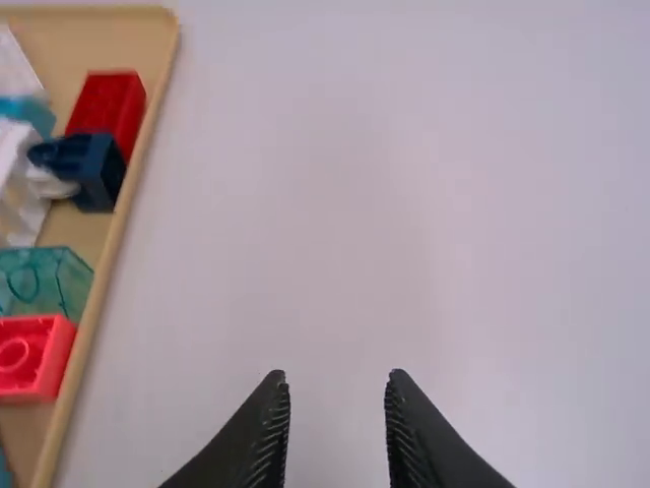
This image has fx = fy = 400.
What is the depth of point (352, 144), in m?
0.258
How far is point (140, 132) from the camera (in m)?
0.241
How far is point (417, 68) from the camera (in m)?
0.303
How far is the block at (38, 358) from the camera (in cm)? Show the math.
Real size ~ 3.4 cm
Edges: (38, 315), (38, 401)
Size in pixels = 401 - 315 = 86 px
Distance = focal length * real size / size in pixels = 400 * 3.4 / 86 = 15.8 cm
